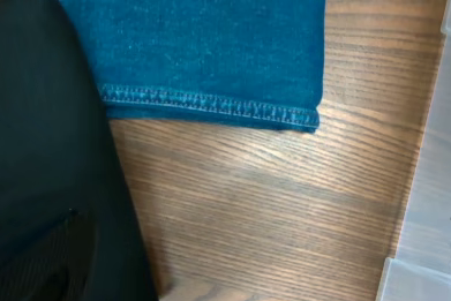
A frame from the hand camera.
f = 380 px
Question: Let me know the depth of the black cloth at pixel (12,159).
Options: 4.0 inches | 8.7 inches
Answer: 8.7 inches

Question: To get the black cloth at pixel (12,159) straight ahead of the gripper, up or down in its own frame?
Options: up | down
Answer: down

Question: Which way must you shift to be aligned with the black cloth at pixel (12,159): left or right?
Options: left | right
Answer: left

